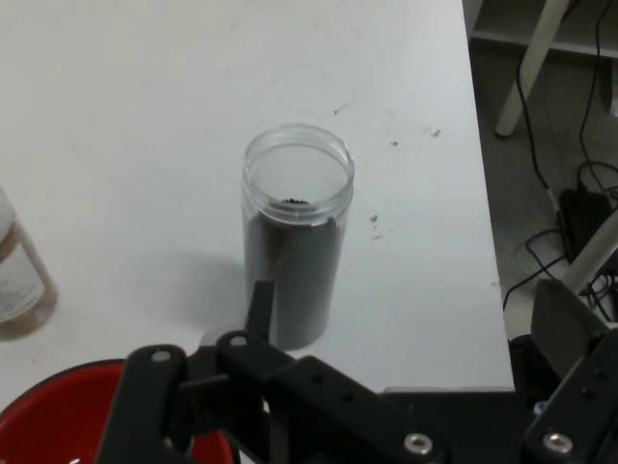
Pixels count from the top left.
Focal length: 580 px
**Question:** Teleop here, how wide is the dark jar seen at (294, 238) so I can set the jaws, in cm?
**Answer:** About 6.1 cm.

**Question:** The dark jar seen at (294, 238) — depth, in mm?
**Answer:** About 327 mm.

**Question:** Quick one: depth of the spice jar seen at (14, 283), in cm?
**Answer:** About 39.3 cm.

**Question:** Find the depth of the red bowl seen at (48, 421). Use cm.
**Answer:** About 36.0 cm.

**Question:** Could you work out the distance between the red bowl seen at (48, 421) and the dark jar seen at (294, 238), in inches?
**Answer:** About 7.5 in.

